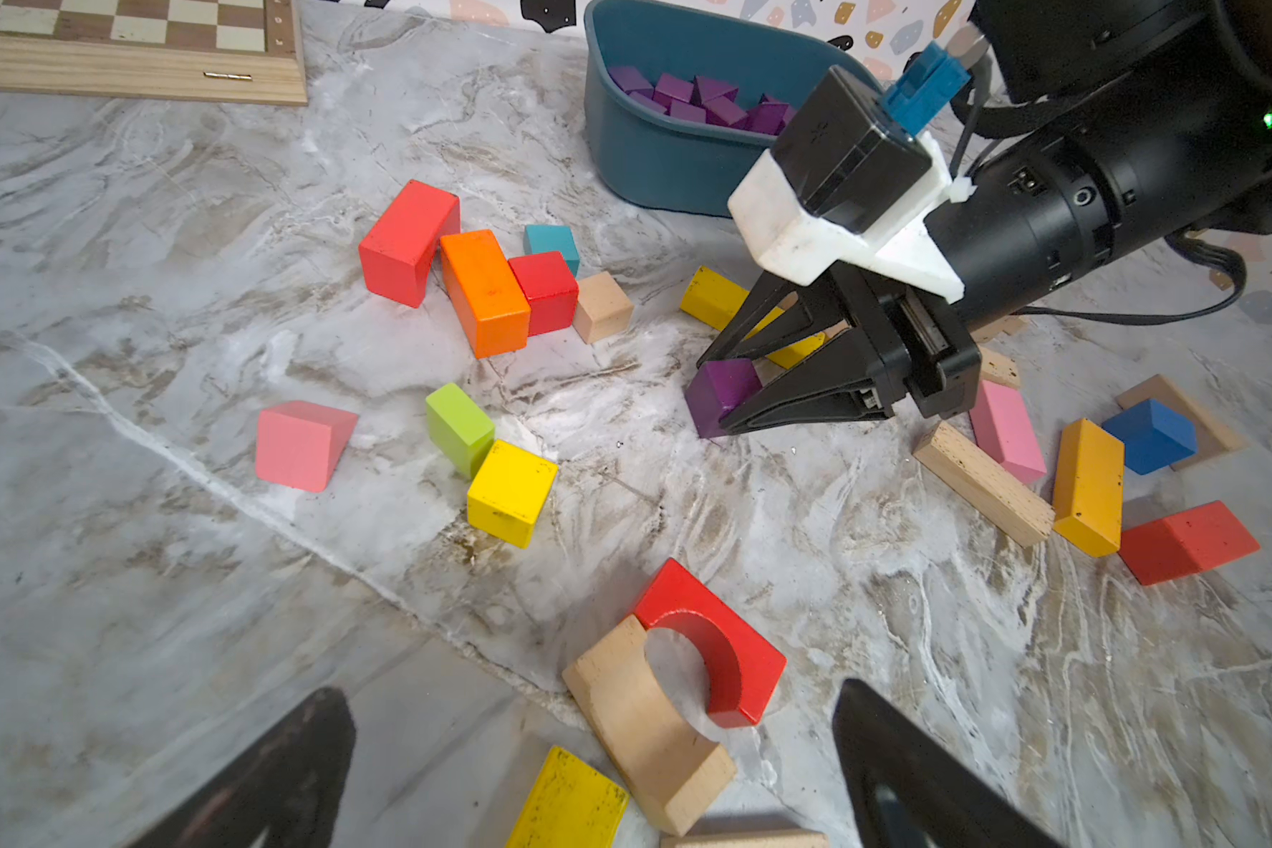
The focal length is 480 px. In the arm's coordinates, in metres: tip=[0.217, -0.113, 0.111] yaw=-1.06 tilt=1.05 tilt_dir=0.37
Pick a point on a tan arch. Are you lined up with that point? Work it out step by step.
Tan arch: pixel (639, 717)
Where the gripper would land if it went straight down: (531, 734)
Gap right in the picture: about 0.040 m
Gap up in the picture: about 0.005 m
Picture right, in the arm's axes = (cos(yaw), sin(yaw)) = (cos(-1.06), sin(-1.06)) = (0.489, -0.872)
Picture up, in the arm's axes = (-sin(yaw), cos(yaw)) = (0.872, 0.489)
Move = gap right * picture right + gap up * picture up = 0.040 * (0.489, -0.872) + 0.005 * (0.872, 0.489) = (0.024, -0.032) m
Goal = tip + move = (0.217, -0.113) + (0.024, -0.032) = (0.241, -0.145) m
Length of the move = sqrt(0.024^2 + (-0.032)^2) = 0.040 m
Lined up (within 0.02 m)? 0.040 >= 0.02, so no
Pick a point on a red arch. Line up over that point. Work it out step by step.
Red arch: pixel (725, 657)
Where the gripper would land if it went straight down: (531, 734)
Gap right in the picture: about 0.073 m
Gap up in the picture: about 0.024 m
Picture right, in the arm's axes = (cos(yaw), sin(yaw)) = (cos(-1.06), sin(-1.06)) = (0.489, -0.872)
Picture up, in the arm's axes = (-sin(yaw), cos(yaw)) = (0.872, 0.489)
Move = gap right * picture right + gap up * picture up = 0.073 * (0.489, -0.872) + 0.024 * (0.872, 0.489) = (0.057, -0.052) m
Goal = tip + move = (0.217, -0.113) + (0.057, -0.052) = (0.274, -0.165) m
Length of the move = sqrt(0.057^2 + (-0.052)^2) = 0.077 m
Already lined up (within 0.02 m)? 0.077 >= 0.02, so no
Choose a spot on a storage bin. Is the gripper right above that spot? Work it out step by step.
Storage bin: pixel (657, 161)
Where the gripper would land if it went straight down: (531, 734)
Gap right in the picture: about 0.059 m
Gap up in the picture: about 0.306 m
Picture right, in the arm's axes = (cos(yaw), sin(yaw)) = (cos(-1.06), sin(-1.06)) = (0.489, -0.872)
Picture up, in the arm's axes = (-sin(yaw), cos(yaw)) = (0.872, 0.489)
Move = gap right * picture right + gap up * picture up = 0.059 * (0.489, -0.872) + 0.306 * (0.872, 0.489) = (0.296, 0.098) m
Goal = tip + move = (0.217, -0.113) + (0.296, 0.098) = (0.513, -0.015) m
Length of the move = sqrt(0.296^2 + 0.098^2) = 0.312 m
Lined up (within 0.02 m)? 0.312 >= 0.02, so no
